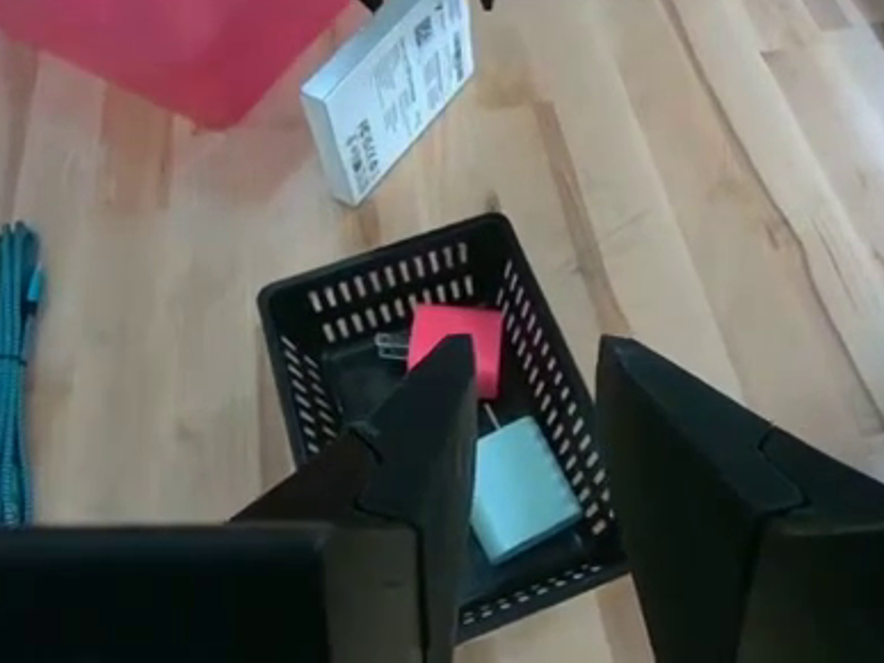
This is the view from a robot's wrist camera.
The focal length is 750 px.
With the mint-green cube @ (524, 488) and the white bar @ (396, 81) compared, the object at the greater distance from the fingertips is the white bar.
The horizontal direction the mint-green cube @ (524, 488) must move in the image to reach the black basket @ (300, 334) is left.
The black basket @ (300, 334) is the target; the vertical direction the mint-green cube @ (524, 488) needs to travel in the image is up.
